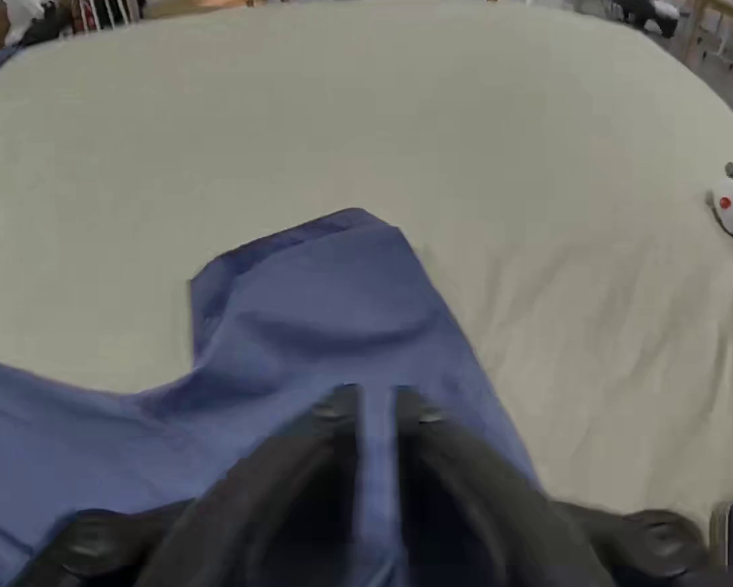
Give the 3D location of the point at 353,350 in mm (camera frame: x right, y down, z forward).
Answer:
(-6, 27, 178)

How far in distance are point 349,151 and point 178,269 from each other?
0.18 m

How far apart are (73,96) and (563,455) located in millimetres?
735

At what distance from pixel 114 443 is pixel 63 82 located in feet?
2.25

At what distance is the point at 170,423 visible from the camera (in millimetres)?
155

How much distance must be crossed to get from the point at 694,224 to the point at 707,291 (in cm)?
8.4

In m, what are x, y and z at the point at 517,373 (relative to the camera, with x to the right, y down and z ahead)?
(0.089, 0.050, 0.215)

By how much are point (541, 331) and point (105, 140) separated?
0.48 metres

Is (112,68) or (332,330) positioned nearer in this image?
(332,330)

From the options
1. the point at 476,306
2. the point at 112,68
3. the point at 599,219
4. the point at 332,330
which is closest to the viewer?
the point at 332,330

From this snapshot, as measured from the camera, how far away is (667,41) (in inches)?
93.09

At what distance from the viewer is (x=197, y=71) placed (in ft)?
1.45

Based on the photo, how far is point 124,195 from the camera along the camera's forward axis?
300 mm

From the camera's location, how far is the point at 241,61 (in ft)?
1.49

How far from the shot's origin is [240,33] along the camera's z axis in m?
0.54

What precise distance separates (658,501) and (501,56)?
0.56 meters

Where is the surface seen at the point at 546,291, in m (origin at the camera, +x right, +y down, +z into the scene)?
(0.123, 0.002, 0.244)

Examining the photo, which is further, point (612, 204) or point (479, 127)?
point (479, 127)

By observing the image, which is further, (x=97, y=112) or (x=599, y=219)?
(x=97, y=112)

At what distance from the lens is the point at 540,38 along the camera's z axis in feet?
1.72

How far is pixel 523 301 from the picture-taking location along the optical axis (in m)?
0.24

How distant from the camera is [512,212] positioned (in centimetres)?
28.5

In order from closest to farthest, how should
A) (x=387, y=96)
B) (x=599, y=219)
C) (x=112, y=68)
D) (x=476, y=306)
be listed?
(x=476, y=306) → (x=599, y=219) → (x=387, y=96) → (x=112, y=68)
